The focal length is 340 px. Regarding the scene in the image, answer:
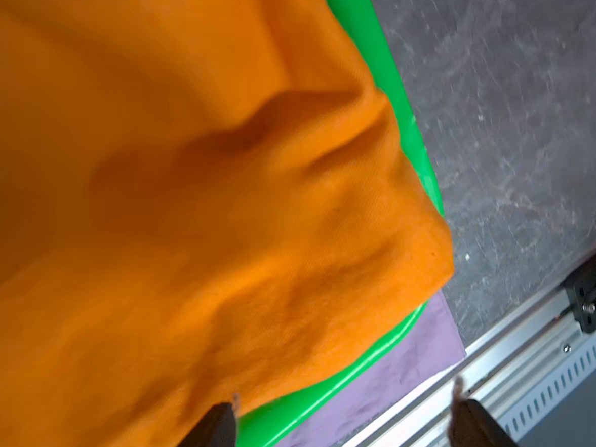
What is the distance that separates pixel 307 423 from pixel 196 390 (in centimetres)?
14.4

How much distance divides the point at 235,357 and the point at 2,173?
0.392 ft

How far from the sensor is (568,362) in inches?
13.80

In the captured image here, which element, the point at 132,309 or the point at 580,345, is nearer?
the point at 132,309

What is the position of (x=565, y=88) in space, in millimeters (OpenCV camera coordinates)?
(283, -134, 324)

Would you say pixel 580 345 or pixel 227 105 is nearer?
pixel 227 105

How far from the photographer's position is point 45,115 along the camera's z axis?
157mm

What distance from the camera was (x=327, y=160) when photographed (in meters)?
0.154

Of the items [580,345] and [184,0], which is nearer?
[184,0]

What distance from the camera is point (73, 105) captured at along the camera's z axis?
158mm

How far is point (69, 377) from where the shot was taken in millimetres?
169

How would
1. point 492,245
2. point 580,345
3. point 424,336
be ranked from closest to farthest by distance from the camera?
point 424,336 → point 492,245 → point 580,345

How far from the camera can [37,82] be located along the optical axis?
0.503 ft

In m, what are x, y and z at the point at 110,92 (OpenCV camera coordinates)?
(-0.079, -0.053, 0.160)

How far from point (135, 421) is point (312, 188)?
0.428ft

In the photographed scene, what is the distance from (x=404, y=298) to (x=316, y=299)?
0.041 metres

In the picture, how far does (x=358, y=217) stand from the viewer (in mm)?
153

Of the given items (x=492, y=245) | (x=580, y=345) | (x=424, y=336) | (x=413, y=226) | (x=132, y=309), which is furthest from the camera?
(x=580, y=345)

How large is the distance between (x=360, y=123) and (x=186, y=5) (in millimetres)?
87

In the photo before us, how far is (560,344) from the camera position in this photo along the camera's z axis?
345 mm

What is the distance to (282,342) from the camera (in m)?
0.160

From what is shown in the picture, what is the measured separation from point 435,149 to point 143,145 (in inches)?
9.36

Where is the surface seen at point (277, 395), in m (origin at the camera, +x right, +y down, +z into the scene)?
(-0.008, 0.076, 0.163)
